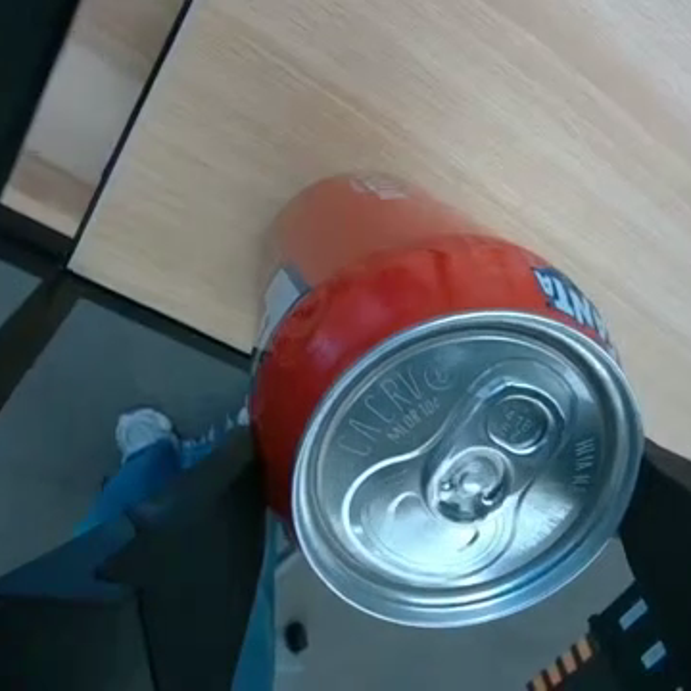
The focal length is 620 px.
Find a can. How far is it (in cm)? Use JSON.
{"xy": [442, 404], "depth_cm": 8.6}
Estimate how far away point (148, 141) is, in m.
0.176
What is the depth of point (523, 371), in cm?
8.7
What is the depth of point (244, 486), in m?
0.085
